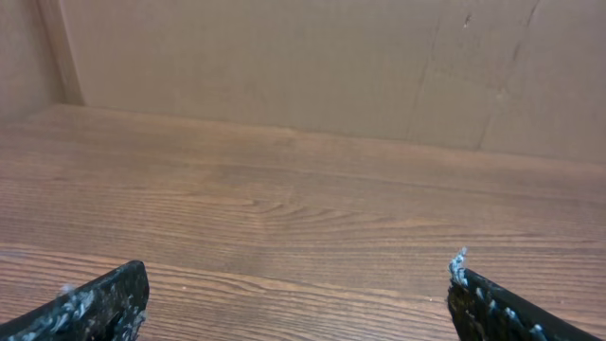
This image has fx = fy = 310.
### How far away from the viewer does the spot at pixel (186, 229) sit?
The camera depth at the spot at pixel (186, 229) is 34.9 centimetres.

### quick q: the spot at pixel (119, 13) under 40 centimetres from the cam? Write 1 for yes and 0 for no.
0

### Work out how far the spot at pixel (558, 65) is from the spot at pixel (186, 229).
The vector from the spot at pixel (558, 65) to the spot at pixel (186, 229) has a length of 65.4 centimetres.

